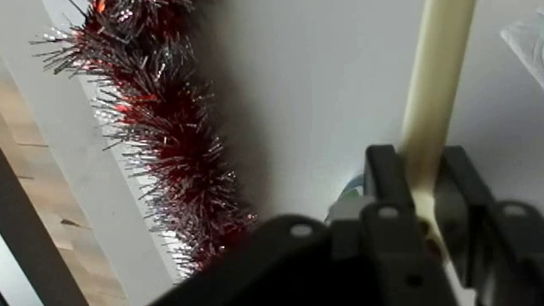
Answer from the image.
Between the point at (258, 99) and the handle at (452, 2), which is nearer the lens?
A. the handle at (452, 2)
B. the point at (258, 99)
A
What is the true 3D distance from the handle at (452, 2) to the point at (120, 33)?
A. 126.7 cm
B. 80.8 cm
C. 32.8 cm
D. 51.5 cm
C
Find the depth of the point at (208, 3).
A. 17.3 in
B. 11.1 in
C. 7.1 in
A
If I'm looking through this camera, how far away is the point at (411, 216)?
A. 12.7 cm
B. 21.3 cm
A
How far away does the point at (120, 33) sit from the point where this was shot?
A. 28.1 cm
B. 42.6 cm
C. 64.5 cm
B
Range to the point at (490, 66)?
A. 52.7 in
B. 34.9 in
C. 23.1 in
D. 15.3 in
D
